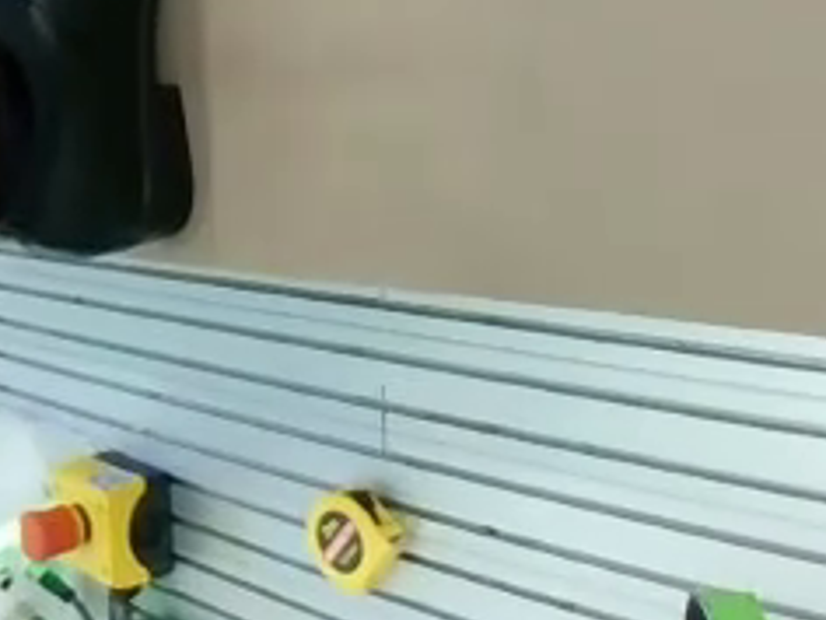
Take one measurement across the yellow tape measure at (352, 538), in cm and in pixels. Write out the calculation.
Actual size ≈ 6.1 cm
Endpoints: (316, 502), (386, 572)
Size in pixels = √((386 − 316)² + (572 − 502)²) = 99 px
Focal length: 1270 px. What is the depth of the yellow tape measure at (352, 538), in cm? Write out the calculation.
Depth = focal length × actual size / size in pixels = 1270 × 6.1 / 99 = 78.3 cm
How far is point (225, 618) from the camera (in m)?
0.89
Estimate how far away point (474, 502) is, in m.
0.70
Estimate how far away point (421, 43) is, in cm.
50.4
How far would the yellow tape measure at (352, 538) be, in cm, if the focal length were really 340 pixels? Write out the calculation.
Depth = focal length × actual size / size in pixels = 340 × 6.1 / 99 = 20.9 cm
